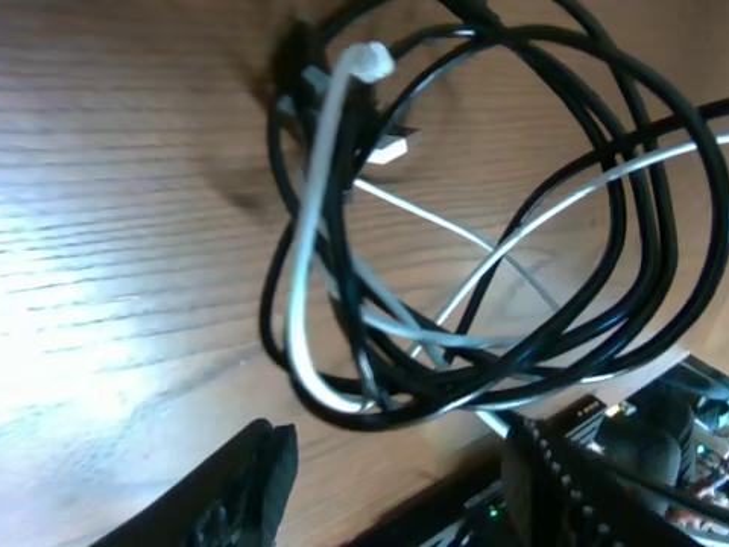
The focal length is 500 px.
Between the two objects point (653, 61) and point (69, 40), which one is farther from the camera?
point (653, 61)

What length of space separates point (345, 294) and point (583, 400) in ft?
1.569

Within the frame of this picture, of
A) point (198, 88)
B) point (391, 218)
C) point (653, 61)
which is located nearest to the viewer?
point (198, 88)

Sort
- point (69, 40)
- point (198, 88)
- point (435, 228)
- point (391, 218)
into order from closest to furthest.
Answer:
1. point (69, 40)
2. point (198, 88)
3. point (391, 218)
4. point (435, 228)

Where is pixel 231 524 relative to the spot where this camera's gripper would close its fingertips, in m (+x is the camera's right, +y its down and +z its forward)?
(-0.026, 0.003, -0.021)

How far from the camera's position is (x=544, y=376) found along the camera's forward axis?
0.117 metres

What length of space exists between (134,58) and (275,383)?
5.70 inches

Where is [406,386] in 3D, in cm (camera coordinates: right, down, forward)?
(1.0, 2.7, 11.7)

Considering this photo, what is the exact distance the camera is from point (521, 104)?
0.774 ft

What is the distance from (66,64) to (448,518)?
368mm

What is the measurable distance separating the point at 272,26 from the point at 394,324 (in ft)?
0.334

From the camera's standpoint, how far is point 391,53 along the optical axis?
0.181 metres

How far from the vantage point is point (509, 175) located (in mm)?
256

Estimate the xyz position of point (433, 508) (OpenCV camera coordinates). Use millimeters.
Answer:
(54, 183, 380)

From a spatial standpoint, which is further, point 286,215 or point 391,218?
point 391,218

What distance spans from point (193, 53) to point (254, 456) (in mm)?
118

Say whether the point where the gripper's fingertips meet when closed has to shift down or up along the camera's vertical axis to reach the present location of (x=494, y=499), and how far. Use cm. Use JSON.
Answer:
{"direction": "down", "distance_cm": 15.2}

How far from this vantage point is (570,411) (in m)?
0.493

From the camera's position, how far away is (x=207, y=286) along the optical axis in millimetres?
186

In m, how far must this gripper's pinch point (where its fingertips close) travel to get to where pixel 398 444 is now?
0.242

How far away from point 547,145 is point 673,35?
0.116m

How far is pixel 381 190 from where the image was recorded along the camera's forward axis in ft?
0.689

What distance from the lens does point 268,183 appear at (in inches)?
7.09

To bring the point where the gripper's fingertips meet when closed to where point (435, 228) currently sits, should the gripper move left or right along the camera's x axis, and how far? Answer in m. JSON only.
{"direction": "right", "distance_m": 0.029}

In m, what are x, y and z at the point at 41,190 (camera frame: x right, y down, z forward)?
(-0.089, -0.023, 0.142)

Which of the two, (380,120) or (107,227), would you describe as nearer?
(107,227)

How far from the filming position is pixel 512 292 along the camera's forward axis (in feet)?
1.040
